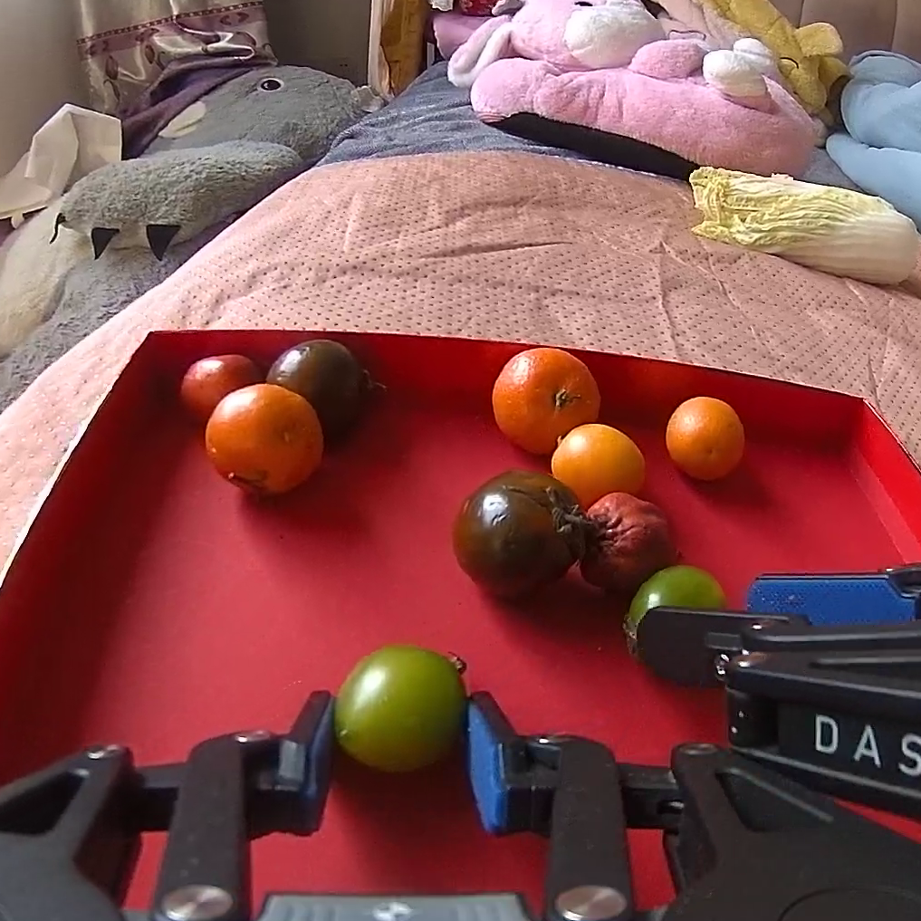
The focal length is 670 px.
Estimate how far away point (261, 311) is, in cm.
32.6
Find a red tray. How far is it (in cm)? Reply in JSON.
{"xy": [160, 612], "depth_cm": 19.6}
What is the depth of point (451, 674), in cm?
15.0
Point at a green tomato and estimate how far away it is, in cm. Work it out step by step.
Pixel: (402, 702)
Endpoints: (390, 772), (408, 646)
Size in pixels = √((408 - 390)² + (772 - 646)²) = 127 px
Actual size ≈ 2.9 cm
Distance = focal length · actual size / size in pixels = 670 · 2.9 / 127 = 15.3 cm
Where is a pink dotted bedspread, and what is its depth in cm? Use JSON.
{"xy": [442, 244], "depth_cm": 38.3}
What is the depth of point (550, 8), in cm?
54.3
